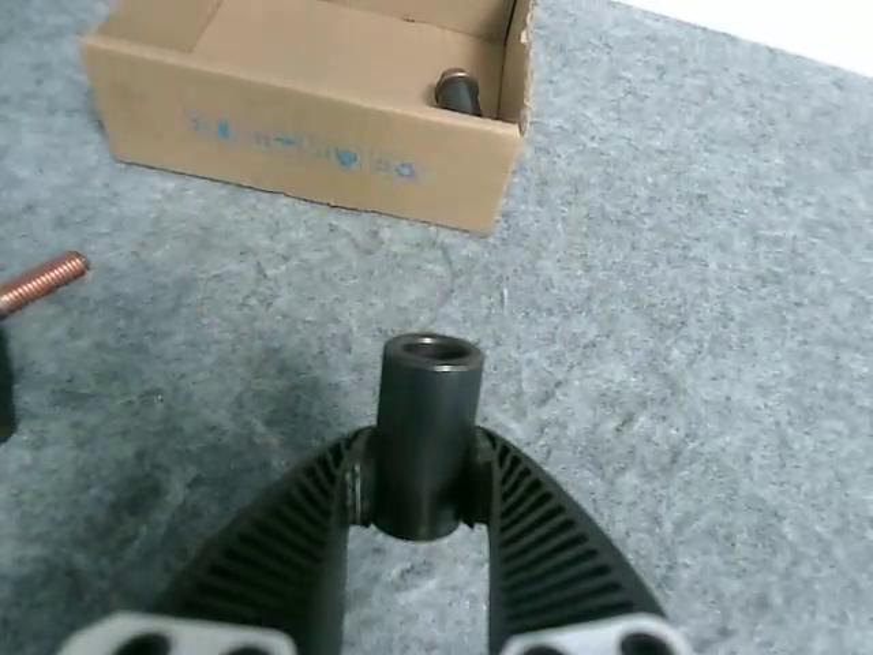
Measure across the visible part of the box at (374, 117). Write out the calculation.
Real size ~ 15.4 cm
Opposite edges: (100, 117), (527, 117)
Size in pixels = 527 - 100 = 427 px
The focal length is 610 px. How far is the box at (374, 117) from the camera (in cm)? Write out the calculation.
Depth = focal length * real size / size in pixels = 610 * 15.4 / 427 = 22.0 cm
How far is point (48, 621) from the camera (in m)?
0.152
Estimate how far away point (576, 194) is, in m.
0.275
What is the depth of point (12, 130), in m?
0.241
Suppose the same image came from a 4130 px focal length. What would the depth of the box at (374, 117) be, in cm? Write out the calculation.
Depth = focal length * real size / size in pixels = 4130 * 15.4 / 427 = 149.0 cm
